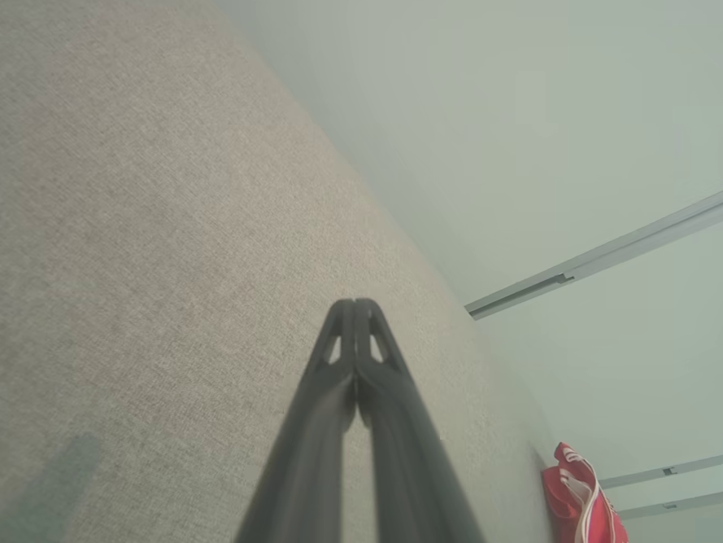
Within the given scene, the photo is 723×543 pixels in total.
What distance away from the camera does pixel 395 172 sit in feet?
2.649

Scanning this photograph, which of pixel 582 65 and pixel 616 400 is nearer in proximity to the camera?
pixel 582 65

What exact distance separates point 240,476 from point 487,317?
0.909 metres

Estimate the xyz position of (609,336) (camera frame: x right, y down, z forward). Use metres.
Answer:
(0.641, 0.168, 1.007)

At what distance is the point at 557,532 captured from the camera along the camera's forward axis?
0.475 meters

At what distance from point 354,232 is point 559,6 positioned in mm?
541

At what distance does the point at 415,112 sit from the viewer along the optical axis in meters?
0.734

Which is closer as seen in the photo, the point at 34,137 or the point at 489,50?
the point at 34,137

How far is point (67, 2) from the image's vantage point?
226 mm

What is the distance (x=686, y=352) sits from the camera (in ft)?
3.271

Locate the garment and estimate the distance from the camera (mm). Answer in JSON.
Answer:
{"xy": [586, 504], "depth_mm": 459}

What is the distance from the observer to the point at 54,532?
0.131 metres

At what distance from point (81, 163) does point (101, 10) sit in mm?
131

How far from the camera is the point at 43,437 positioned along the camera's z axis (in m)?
0.138

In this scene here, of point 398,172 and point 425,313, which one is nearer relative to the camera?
point 425,313

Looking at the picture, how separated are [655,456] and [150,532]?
1621 millimetres

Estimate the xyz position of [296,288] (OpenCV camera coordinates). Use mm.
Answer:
(-45, 12, 277)

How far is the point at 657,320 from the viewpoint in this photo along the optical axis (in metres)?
0.957
